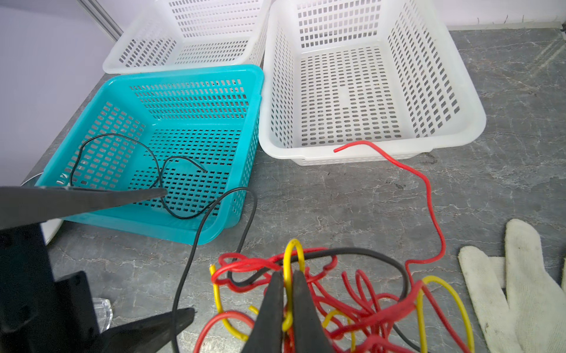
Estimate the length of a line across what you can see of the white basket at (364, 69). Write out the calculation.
Actual span ≈ 26.6 cm
Opposite edges: (264, 82), (471, 82)
Span in pixels = 471 − 264 = 207 px
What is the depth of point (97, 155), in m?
0.38
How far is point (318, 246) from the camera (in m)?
0.29
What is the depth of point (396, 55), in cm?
38.1
